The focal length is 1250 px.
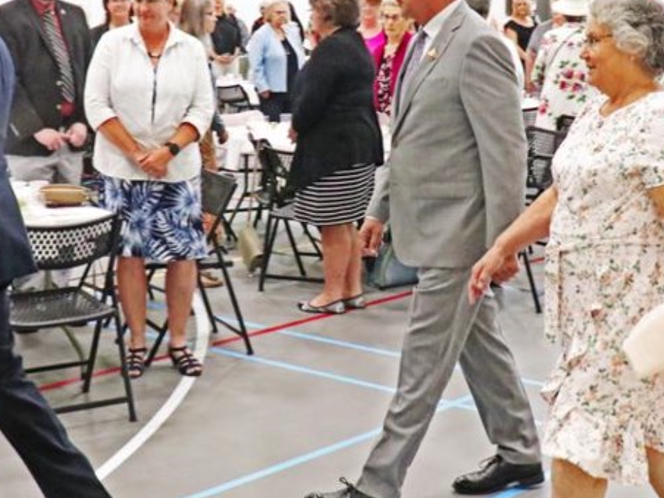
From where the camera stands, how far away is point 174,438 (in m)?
4.45

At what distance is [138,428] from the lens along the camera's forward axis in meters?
4.56

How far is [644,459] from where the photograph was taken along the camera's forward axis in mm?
2983

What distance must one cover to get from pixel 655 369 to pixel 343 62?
3418mm

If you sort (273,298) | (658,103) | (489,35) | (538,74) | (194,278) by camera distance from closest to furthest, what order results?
(658,103) → (489,35) → (194,278) → (273,298) → (538,74)

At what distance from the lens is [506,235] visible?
3.20 metres

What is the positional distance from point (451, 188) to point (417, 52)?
444 millimetres

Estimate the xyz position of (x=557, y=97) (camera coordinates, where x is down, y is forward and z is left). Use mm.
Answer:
(-808, 6808, -1201)

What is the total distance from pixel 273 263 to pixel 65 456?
4310 mm

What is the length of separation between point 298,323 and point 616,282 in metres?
3.34

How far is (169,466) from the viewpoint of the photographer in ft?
13.7

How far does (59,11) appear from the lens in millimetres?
5759

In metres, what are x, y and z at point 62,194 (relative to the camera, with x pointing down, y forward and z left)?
(-0.22, 4.89, 1.07)

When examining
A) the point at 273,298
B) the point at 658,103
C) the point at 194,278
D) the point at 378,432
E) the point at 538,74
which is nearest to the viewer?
the point at 658,103

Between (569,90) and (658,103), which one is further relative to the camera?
(569,90)

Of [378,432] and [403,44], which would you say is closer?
[378,432]

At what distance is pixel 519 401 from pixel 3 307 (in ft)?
5.35

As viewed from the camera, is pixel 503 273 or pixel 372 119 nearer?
pixel 503 273

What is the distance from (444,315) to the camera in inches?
137

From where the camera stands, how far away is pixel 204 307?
6.35 m

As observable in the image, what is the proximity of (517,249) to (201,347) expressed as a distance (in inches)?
105

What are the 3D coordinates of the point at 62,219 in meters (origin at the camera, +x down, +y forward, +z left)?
(-0.11, 4.54, 0.99)

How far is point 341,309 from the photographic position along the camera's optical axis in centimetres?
642
